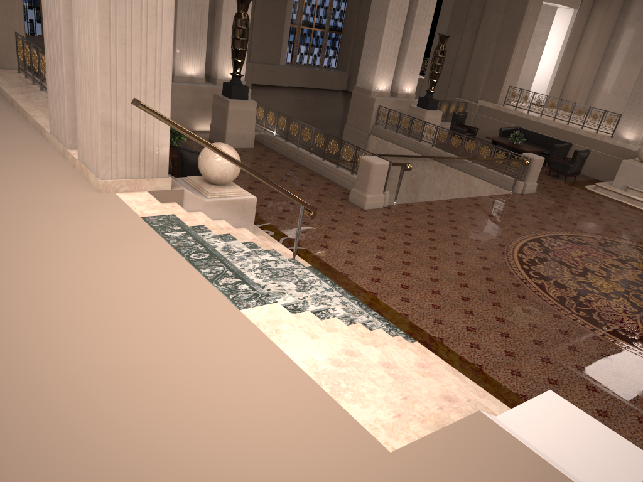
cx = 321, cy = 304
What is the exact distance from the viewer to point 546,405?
3.79 meters

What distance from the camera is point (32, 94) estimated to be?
317 inches

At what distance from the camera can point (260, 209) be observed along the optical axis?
28.4 ft

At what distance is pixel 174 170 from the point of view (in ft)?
29.7

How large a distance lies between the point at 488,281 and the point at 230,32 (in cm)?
834

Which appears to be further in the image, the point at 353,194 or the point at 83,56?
the point at 353,194

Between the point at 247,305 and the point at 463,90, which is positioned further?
the point at 463,90

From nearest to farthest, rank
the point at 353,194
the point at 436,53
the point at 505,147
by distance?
the point at 353,194, the point at 436,53, the point at 505,147

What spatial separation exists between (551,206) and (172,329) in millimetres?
10472

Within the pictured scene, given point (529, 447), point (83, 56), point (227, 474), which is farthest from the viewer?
point (83, 56)

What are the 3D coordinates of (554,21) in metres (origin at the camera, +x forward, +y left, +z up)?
(19.57, -8.25, 10.03)

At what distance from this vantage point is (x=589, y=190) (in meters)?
13.9

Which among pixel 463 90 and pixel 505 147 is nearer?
pixel 505 147

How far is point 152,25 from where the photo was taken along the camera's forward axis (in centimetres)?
501

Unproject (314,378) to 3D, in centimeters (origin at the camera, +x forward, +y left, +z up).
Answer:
(336, 4, -45)

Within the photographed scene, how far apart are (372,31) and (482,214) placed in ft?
24.1

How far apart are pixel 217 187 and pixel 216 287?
107 inches

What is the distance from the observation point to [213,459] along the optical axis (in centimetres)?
265

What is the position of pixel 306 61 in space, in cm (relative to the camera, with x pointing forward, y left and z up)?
(2201, 61, 966)

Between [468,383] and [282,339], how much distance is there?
219 centimetres

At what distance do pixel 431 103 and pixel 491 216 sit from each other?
5.74 metres

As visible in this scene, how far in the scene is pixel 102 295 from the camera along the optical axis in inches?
149

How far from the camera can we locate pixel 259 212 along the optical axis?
27.9 feet
